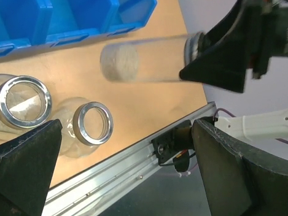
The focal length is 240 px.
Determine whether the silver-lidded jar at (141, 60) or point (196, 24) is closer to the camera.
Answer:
The silver-lidded jar at (141, 60) is the nearer one.
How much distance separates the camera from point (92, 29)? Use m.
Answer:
I'd say 0.460 metres.
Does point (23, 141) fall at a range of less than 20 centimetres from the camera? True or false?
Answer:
True
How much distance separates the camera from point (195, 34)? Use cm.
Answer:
30.4 centimetres from the camera.
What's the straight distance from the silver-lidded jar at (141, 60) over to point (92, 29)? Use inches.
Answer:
approx 7.1 inches
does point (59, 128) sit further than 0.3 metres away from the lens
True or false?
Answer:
False
